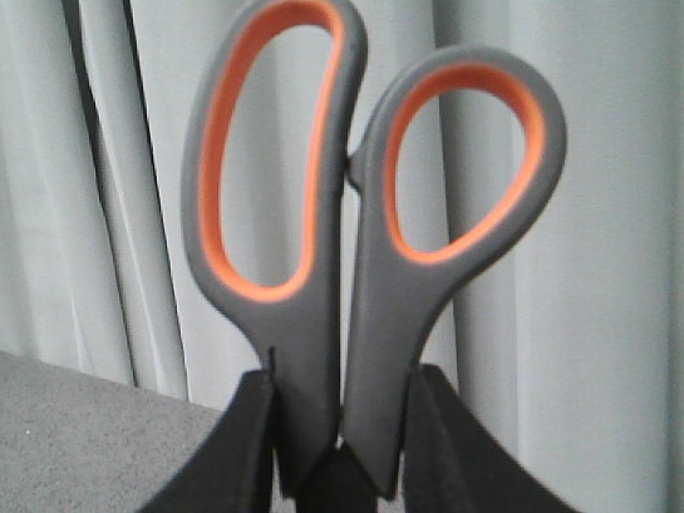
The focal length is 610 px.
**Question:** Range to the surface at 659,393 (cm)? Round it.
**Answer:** 39

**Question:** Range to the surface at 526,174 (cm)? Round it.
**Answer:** 13

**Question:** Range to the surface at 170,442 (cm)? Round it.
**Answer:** 52

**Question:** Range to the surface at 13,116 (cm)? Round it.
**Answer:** 60

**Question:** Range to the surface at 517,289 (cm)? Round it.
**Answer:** 40

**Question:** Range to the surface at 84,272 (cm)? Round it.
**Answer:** 60

